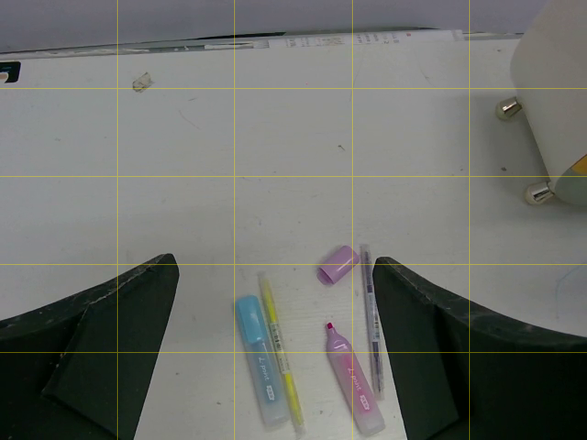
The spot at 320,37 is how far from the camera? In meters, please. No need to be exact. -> 0.52 m
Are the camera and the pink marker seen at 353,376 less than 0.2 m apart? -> nope
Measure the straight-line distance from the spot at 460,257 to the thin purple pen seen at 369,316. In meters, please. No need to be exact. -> 0.13 m
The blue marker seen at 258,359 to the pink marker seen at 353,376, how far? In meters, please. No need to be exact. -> 0.09 m
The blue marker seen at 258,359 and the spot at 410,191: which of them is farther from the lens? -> the spot at 410,191
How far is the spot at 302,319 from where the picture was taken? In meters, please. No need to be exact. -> 0.36 m
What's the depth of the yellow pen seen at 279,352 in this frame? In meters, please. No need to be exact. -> 0.34 m
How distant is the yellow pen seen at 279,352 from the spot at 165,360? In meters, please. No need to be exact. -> 0.11 m
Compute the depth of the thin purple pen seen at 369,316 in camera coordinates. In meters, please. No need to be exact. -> 0.37 m
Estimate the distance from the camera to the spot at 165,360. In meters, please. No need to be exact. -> 0.34 m
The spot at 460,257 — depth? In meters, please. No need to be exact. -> 0.40 m
